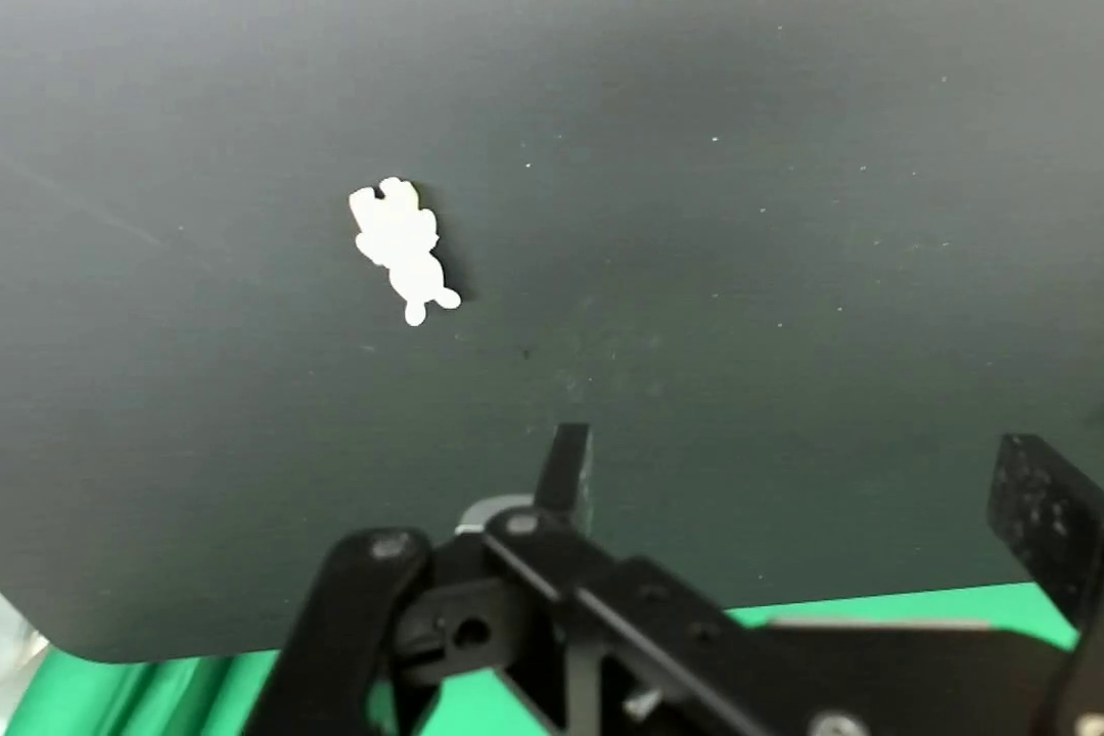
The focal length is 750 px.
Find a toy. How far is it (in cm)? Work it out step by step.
Pixel: (399, 245)
Edge pixels: (376, 188), (430, 303)
Apparent size = √((430 − 376)² + (303 − 188)²) = 127 px
Actual size ≈ 8.2 cm
Depth = focal length × actual size / apparent size = 750 × 8.2 / 127 = 48.4 cm
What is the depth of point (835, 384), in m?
0.602
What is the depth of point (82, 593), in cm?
71.5
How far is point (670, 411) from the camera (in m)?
0.613
